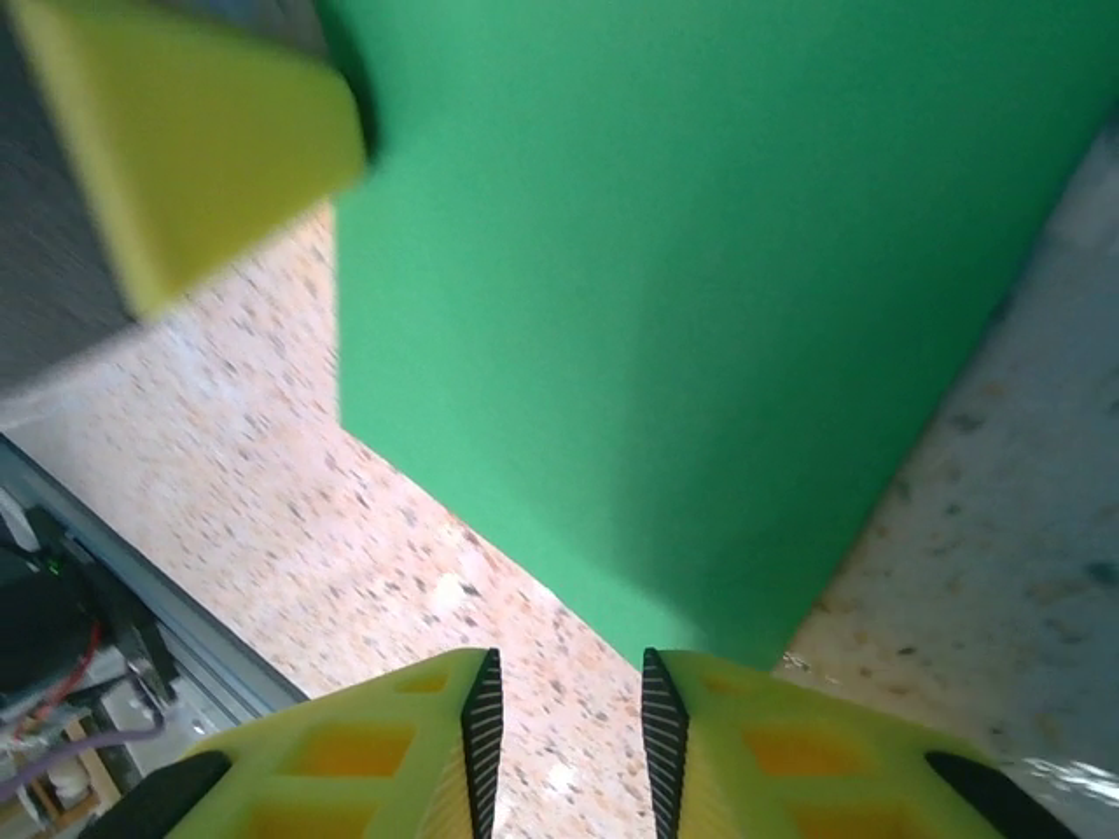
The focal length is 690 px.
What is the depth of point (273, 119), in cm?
8.6
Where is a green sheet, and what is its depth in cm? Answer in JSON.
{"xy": [677, 254], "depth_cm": 7.7}
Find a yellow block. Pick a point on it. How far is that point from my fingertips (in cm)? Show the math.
Where the fingertips would meet: at (572, 680), depth: about 9.3 cm
Yellow block: at (203, 131), depth: about 8.0 cm
Forward = object depth - fingertip depth = 8.0 - 9.3 = -1.3 cm
Right of the fingertips: about -4.4 cm
Down from the fingertips: about -6.9 cm
Distance = sqrt(forward^2 + right^2 + down^2) = sqrt((-1.3)^2 + (-4.4)^2 + (-6.9)^2) = 8.3 cm
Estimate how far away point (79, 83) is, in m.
0.07
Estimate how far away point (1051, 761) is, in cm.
7.2
